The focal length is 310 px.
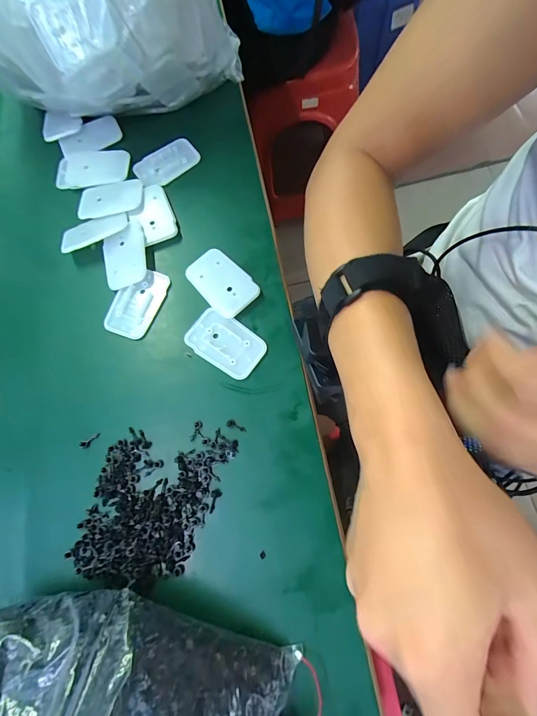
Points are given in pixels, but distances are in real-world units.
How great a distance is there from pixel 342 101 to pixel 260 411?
910mm

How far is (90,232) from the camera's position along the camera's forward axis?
0.308 meters

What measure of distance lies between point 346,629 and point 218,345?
23.3cm

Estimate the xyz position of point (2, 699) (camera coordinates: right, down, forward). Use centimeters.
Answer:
(-14.9, 19.2, 17.5)

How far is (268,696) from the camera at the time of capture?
190 millimetres

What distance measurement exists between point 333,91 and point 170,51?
651 millimetres

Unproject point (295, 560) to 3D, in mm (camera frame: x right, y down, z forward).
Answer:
(20, 149, 228)

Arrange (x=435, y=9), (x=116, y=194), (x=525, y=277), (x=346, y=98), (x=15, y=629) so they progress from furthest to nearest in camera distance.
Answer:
(x=346, y=98), (x=116, y=194), (x=525, y=277), (x=15, y=629), (x=435, y=9)

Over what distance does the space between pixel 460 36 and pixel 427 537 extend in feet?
0.828

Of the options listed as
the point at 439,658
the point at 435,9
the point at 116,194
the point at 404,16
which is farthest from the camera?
the point at 404,16

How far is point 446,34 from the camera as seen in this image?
0.557 feet

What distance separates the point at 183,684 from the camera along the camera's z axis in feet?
0.579

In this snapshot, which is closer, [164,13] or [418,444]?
[418,444]

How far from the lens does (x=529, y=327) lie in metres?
0.265

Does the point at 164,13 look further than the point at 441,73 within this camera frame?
Yes

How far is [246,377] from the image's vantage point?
0.884ft

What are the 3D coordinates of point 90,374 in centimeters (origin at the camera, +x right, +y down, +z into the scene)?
(-33.9, 3.1, 59.2)

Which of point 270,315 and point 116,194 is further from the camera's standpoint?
point 116,194

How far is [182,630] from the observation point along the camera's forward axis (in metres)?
0.199

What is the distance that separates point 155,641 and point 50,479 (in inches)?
20.59

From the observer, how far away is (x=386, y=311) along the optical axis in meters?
0.172

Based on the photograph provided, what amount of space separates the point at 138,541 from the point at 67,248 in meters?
0.270

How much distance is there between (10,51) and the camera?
273mm
